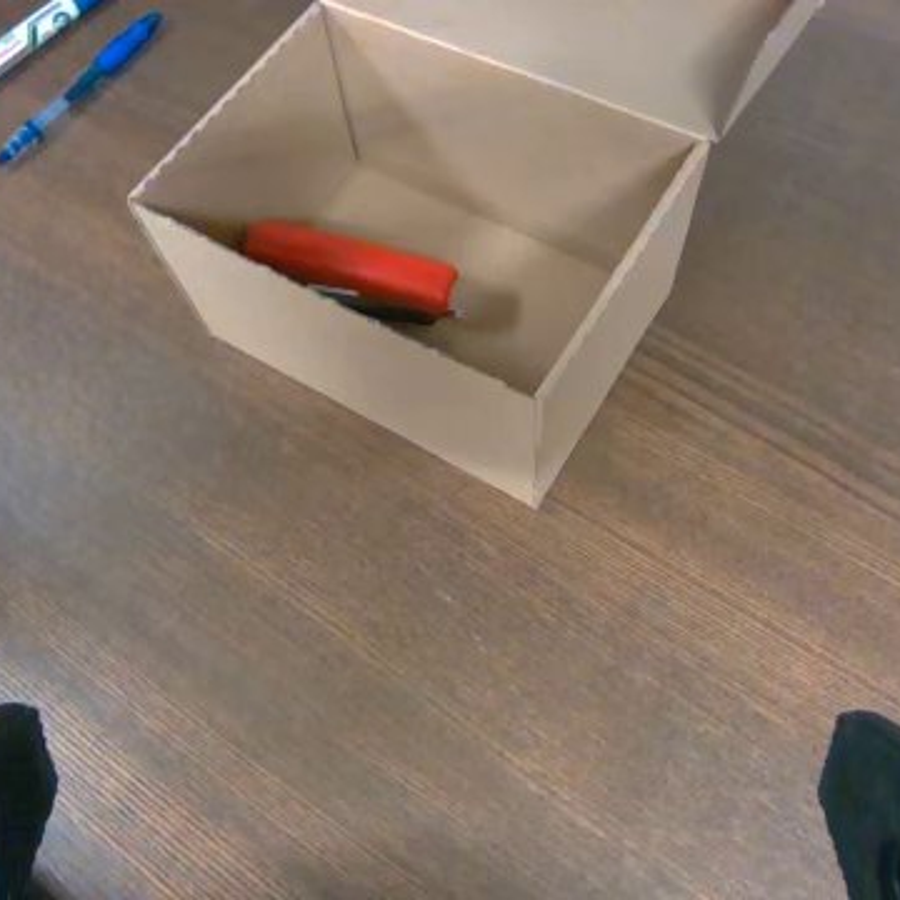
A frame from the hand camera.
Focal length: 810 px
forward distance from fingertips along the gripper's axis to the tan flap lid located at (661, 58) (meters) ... 0.31
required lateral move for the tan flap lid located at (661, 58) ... right
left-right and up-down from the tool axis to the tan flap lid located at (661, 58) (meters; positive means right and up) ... (0.09, 0.08)
